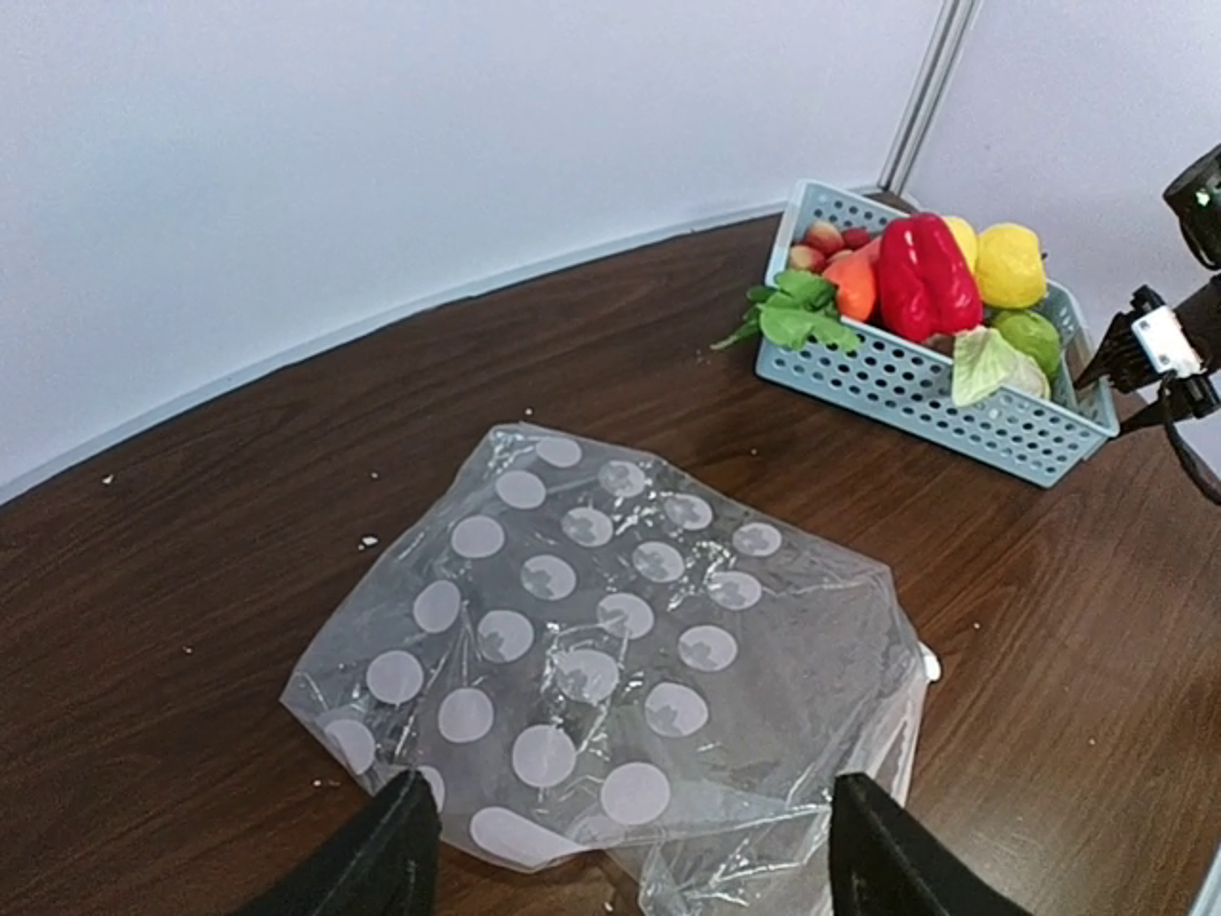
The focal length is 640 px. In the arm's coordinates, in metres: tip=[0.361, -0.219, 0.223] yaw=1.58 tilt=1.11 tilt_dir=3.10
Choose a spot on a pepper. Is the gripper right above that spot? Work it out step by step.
Pepper: pixel (926, 285)
Spot straight below the gripper: (580, 878)
Error right in the picture ~ 0.210 m
Error up in the picture ~ 0.332 m
Picture right, in the arm's axes = (cos(yaw), sin(yaw)) = (cos(1.58), sin(1.58)) = (-0.009, 1.000)
Picture up, in the arm's axes = (-sin(yaw), cos(yaw)) = (-1.000, -0.009)
Move = error right * picture right + error up * picture up = 0.210 * (-0.009, 1.000) + 0.332 * (-1.000, -0.009) = (-0.334, 0.207) m
Goal = tip + move = (0.361, -0.219) + (-0.334, 0.207) = (0.027, -0.012) m
Distance to move = sqrt((-0.334)**2 + 0.207**2) = 0.393 m
Lined up (within 0.02 m)? 0.393 >= 0.02, so no
